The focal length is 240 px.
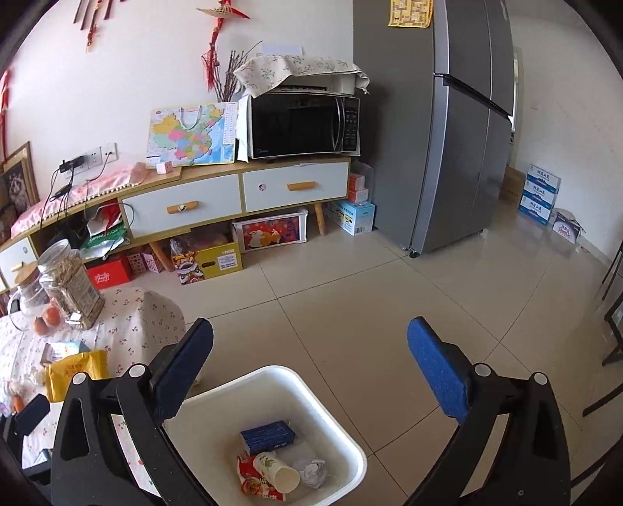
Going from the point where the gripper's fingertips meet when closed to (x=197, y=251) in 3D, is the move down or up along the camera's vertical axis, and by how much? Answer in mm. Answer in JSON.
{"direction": "up", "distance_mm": 48}

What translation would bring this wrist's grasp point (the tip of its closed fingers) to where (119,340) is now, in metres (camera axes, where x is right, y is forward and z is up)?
(-0.311, 0.146, -0.103)

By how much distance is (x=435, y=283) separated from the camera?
891 millimetres

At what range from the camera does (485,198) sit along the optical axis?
107.5 cm

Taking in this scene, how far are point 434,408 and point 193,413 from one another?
56.1 cm

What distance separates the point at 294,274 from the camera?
3.057 feet

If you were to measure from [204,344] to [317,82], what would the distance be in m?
1.00

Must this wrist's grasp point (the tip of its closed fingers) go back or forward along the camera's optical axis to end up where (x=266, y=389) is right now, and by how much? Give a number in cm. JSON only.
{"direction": "forward", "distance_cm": 20.2}

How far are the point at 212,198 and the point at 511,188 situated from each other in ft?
9.12

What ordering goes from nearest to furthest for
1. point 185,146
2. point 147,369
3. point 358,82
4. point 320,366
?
point 147,369
point 320,366
point 358,82
point 185,146

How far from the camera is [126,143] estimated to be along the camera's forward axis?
2.445 ft

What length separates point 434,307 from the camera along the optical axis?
780 mm

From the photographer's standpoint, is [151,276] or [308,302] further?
[151,276]

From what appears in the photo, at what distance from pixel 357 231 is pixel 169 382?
1.18m

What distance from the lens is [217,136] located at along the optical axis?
859 mm

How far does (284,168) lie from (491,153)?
106.9cm

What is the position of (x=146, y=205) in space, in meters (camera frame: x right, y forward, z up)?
(-0.597, 0.708, 0.176)

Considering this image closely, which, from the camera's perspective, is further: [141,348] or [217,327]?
[217,327]

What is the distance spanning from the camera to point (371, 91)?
929 millimetres

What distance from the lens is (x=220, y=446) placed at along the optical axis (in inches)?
12.29

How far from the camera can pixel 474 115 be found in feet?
2.37

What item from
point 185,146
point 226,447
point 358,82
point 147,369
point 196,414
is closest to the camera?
point 147,369

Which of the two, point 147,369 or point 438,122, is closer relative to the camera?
point 147,369

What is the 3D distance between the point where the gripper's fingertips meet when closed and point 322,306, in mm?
683

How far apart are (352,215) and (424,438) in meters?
0.99

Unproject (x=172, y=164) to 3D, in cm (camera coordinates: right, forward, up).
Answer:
(-58.6, 83.7, 37.8)

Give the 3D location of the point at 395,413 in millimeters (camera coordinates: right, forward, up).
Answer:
(207, 475, -398)
